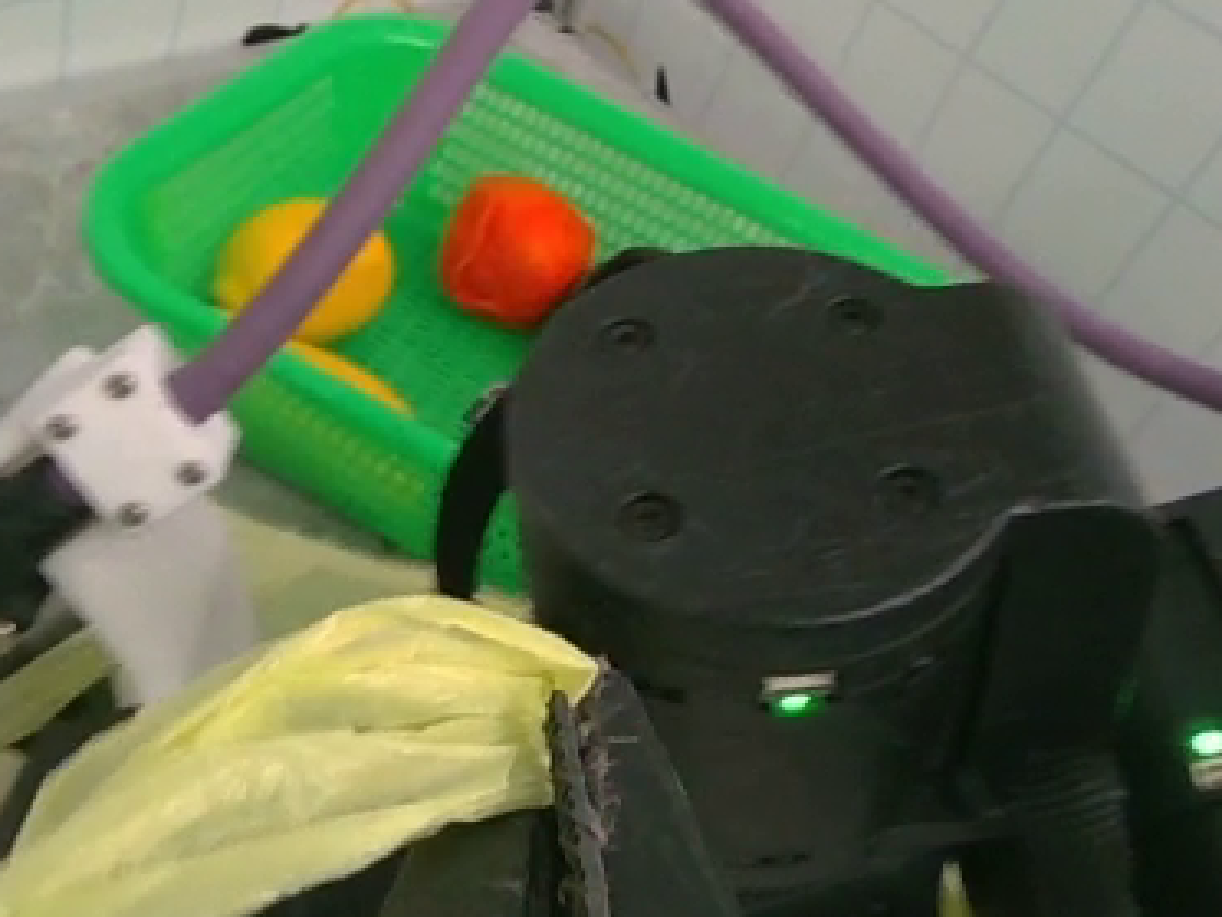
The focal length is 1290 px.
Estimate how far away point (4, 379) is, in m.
0.531
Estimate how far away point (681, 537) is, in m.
0.132
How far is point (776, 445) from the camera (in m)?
0.140
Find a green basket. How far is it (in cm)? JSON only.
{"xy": [290, 129], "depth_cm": 62.0}
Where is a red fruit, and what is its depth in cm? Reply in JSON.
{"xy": [517, 248], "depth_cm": 59.6}
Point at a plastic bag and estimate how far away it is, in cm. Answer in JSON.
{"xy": [385, 724], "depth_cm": 9.8}
